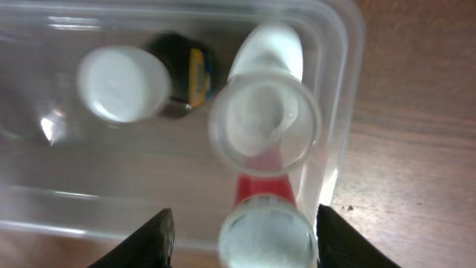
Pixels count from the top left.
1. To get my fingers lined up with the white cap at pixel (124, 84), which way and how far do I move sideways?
left by 4.3 centimetres
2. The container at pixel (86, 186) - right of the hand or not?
no
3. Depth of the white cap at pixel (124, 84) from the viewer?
9.4 centimetres
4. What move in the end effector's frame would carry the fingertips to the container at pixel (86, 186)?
left by 16.1 centimetres, then down by 8.7 centimetres, then forward by 13.7 centimetres
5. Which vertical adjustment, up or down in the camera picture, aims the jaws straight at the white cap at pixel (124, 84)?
up
